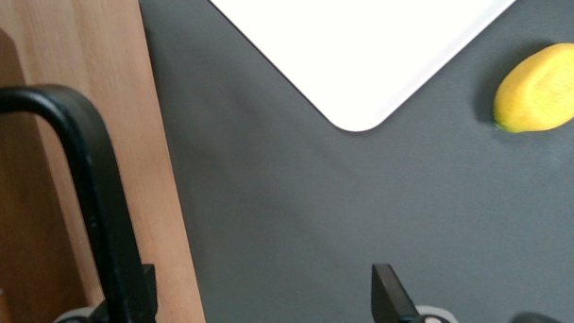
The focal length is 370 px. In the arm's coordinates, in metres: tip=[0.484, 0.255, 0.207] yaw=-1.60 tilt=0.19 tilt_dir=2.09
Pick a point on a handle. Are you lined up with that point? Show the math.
Handle: pixel (92, 193)
Going straight down, the gripper lands at: (310, 148)
Gap right in the picture ≈ -0.036 m
Gap up in the picture ≈ 0.053 m (measured parallel to the ground, though from here the point appears below the landing spot)
Picture right, in the arm's axes = (cos(yaw), sin(yaw)) = (cos(-1.60), sin(-1.60)) = (-0.029, -1.000)
Picture up, in the arm's axes = (-sin(yaw), cos(yaw)) = (1.000, -0.029)
Move = gap right × picture right + gap up × picture up = -0.036 × (-0.029, -1.000) + 0.053 × (1.000, -0.029) = (0.054, 0.034) m
Goal = tip + move = (0.484, 0.255) + (0.054, 0.034) = (0.538, 0.289) m
Length of the move = √(0.054² + 0.034²) = 0.064 m
Lined up (within 0.02 m)? 0.064 ≥ 0.02, so no
